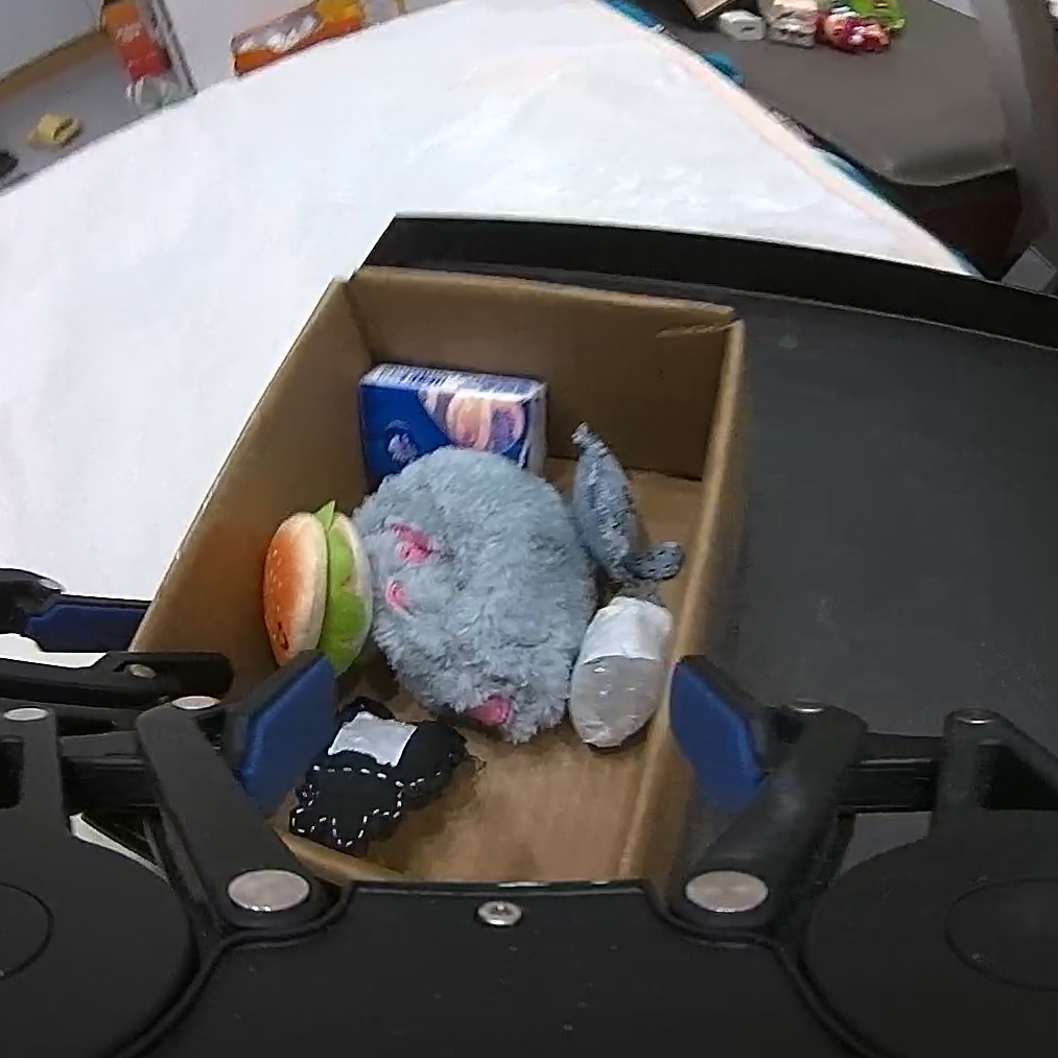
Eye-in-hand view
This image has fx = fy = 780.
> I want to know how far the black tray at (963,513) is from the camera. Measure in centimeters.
approx. 30.1 cm
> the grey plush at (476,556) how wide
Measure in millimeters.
approx. 74 mm
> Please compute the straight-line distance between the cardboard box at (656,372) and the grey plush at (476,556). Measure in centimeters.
approx. 9.7 cm
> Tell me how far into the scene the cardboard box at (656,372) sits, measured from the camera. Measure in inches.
approx. 11.0 in
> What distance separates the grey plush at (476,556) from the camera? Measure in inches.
approx. 9.7 in
